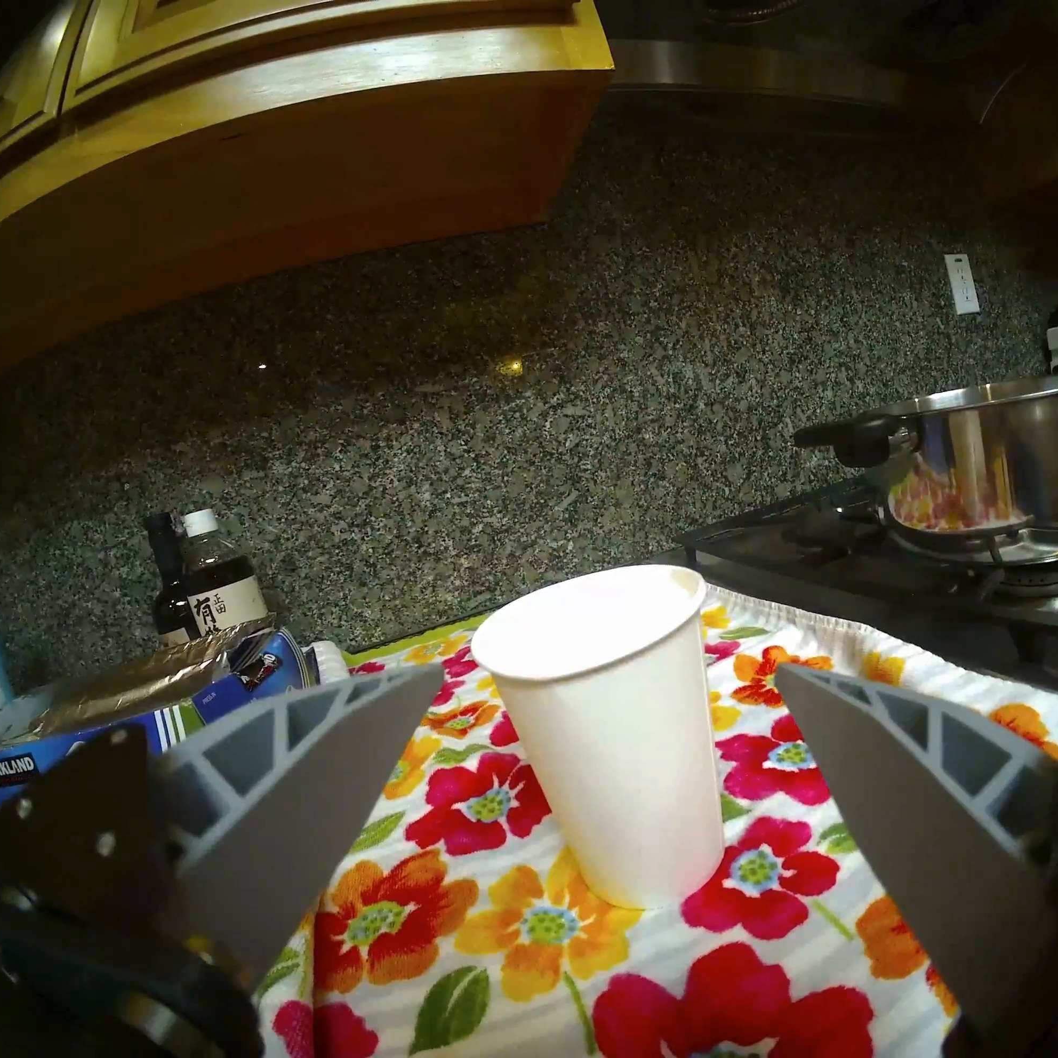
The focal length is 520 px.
which direction does the cup need to be dragged to reach the pot at (1018, 451), right or left? right
If the gripper picked up the pot at (1018, 451), would it bring it closer to the camera or farther from the camera to place it at the cup? closer
If the robot picked up the cup and carried it over to the pot at (1018, 451), would it move up or down in the image? up
Is the 100 mm opening of the gripper too small for the cup? Yes or no? no
